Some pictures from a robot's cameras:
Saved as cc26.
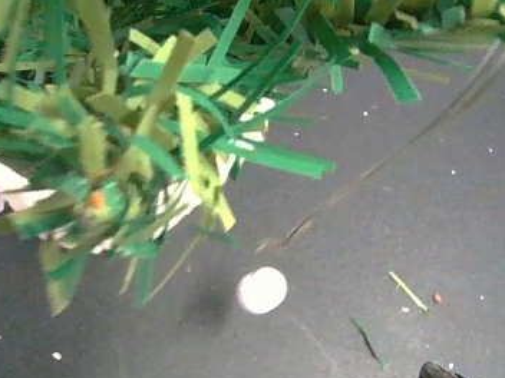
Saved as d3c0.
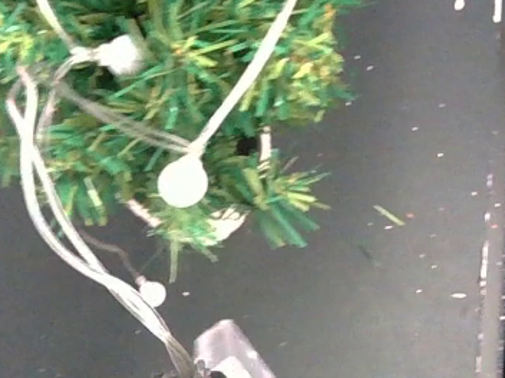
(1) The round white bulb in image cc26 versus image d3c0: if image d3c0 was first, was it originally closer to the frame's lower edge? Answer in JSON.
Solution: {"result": "no"}
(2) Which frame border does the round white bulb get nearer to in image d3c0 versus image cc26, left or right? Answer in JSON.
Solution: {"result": "left"}
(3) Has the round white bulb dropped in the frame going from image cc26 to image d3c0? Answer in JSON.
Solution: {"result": "no"}
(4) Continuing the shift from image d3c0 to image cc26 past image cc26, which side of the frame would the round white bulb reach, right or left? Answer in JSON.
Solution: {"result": "right"}
